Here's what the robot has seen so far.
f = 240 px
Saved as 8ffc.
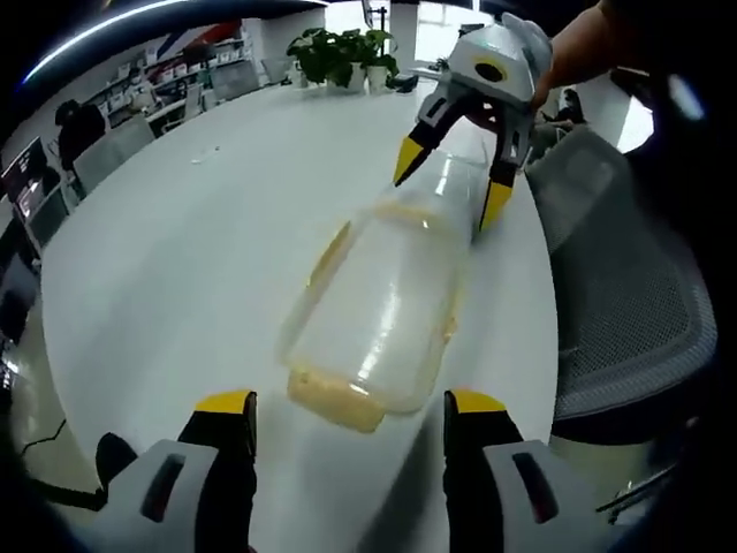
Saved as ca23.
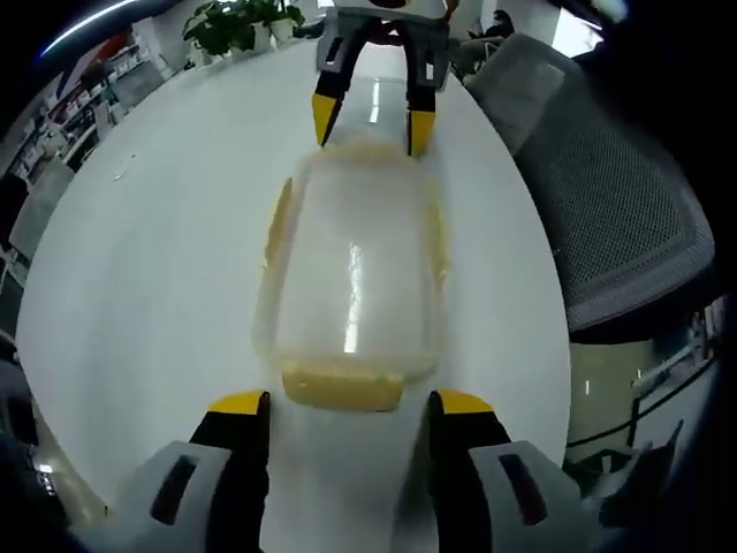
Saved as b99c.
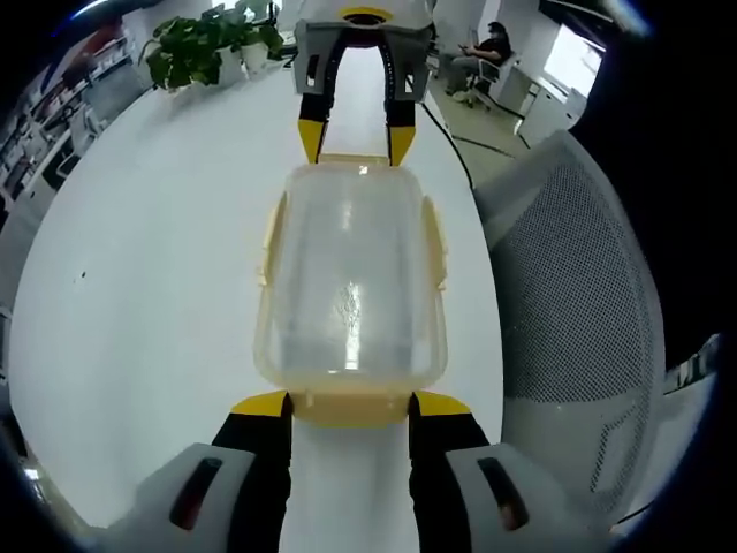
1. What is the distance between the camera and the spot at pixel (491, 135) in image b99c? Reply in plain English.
It's about 199.7 cm away.
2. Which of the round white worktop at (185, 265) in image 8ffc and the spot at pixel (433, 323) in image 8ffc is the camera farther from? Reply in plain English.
The round white worktop at (185, 265) in image 8ffc is deeper.
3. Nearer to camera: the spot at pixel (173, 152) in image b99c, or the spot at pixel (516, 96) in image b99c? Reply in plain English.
The spot at pixel (173, 152) in image b99c, by the look of it.
